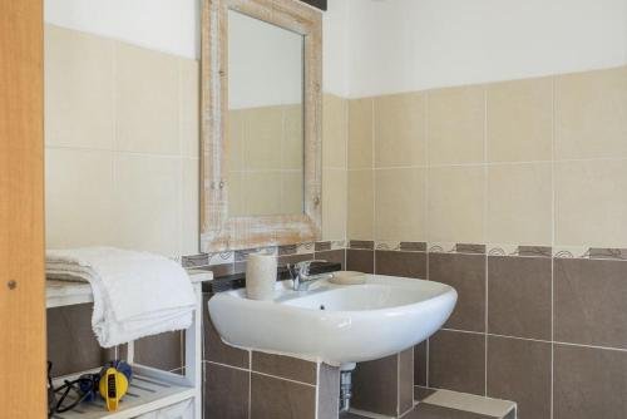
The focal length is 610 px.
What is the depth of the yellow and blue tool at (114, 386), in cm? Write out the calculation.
Opposite edges: (118, 360), (109, 411)
True size across the line of sight ~ 11.0 cm
Apparent size = sqrt((118 - 109)**2 + (411 - 360)**2) = 52 px
Distance = focal length * true size / apparent size = 610 * 11.0 / 52 = 129.0 cm
